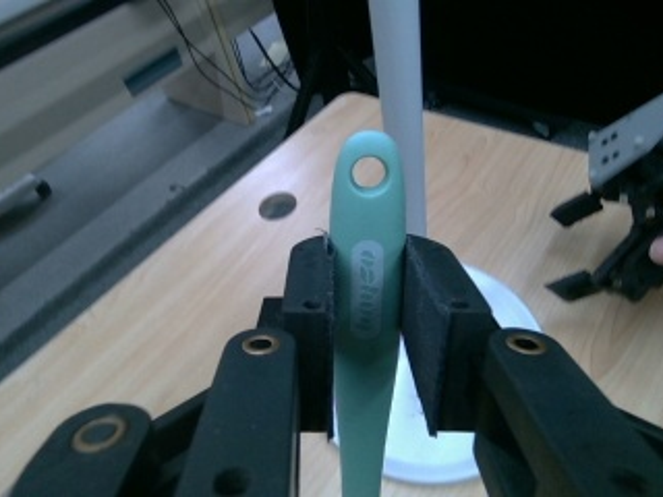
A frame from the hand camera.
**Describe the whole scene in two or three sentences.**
A black gripper in the foreground holds a teal-green handle with a round hole at its end, above a light wood-grain table. A white round object and a pale upright pole are behind it, and part of another black mechanical device is at the right. Cables and a grey floor area are visible in the upper left.

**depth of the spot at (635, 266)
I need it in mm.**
320

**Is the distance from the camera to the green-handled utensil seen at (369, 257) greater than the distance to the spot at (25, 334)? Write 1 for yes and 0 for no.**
0

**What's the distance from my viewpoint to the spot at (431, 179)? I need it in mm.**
539

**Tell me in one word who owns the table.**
Unknown

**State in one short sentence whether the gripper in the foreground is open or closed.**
It is closed around an object.

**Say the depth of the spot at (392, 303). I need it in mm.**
105

